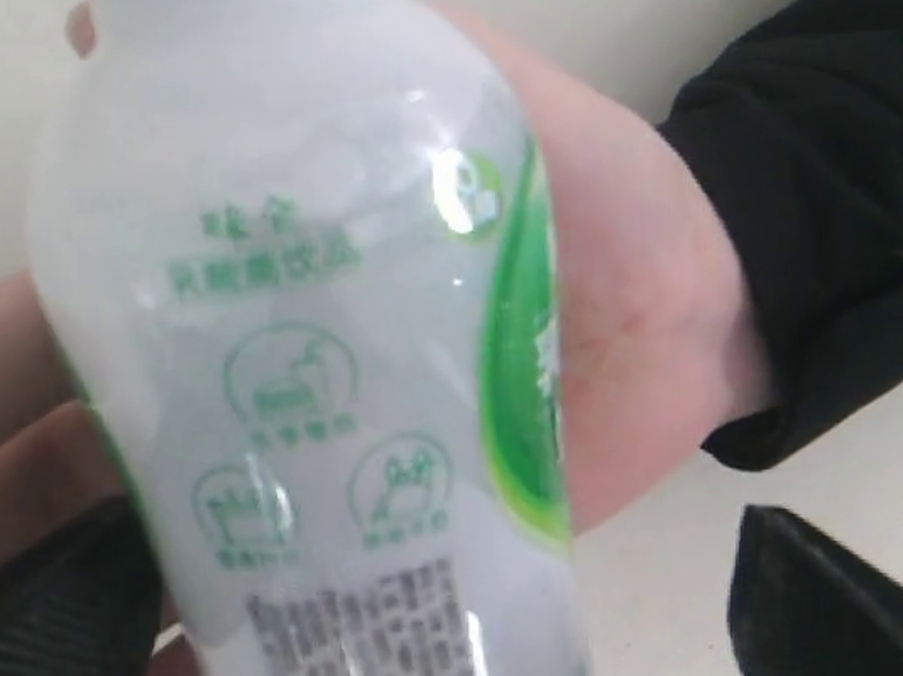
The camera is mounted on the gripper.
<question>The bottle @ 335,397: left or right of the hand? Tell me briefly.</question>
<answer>Pretty sure it's left.</answer>
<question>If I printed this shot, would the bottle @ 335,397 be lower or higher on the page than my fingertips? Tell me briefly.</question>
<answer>In the shot, the bottle @ 335,397 appears higher than the fingertips.</answer>
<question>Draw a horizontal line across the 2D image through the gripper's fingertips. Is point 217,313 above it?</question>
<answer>Yes.</answer>
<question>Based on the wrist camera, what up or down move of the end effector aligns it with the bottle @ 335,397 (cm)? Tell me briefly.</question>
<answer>Around 3.7 centimeters up, I think.</answer>
